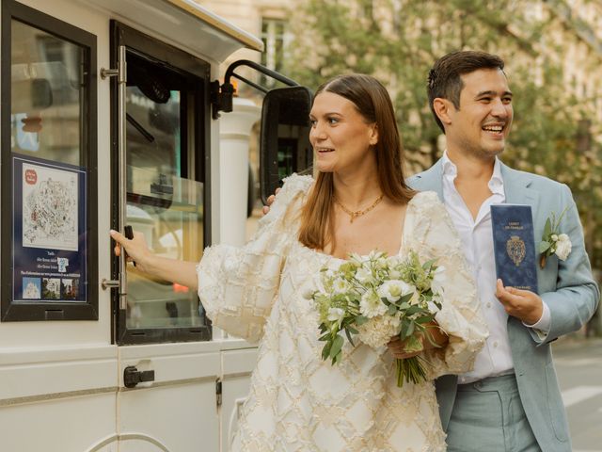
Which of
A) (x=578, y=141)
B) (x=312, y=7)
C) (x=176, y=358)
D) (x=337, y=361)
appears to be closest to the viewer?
(x=337, y=361)

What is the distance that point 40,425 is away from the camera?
110 inches

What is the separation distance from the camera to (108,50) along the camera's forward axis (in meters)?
3.30

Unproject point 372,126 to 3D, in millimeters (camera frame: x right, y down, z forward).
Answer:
(209, -288, 3188)

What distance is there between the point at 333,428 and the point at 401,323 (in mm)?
400

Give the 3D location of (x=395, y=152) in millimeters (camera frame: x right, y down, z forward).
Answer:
(278, -217, 3238)

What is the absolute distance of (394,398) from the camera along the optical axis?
119 inches

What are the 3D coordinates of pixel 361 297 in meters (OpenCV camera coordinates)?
(0.15, 0.18, 2.78)

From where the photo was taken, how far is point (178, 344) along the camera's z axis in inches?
142

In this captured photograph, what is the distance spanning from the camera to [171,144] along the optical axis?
384 cm

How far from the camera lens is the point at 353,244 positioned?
315 cm

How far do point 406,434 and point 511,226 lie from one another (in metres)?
0.69

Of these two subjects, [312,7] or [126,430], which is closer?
[126,430]

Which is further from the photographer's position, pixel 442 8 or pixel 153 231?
pixel 442 8

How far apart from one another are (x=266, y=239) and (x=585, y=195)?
86.8 ft

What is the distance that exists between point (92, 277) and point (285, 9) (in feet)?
76.4

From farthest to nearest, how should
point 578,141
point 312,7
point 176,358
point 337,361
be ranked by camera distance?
point 578,141
point 312,7
point 176,358
point 337,361

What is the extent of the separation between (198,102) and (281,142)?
0.40 m

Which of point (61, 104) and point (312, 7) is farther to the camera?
point (312, 7)

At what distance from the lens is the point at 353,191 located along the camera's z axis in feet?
10.6

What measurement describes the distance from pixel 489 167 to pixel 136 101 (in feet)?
3.81

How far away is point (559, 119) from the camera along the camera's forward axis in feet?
86.4

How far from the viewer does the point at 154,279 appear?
3578 mm
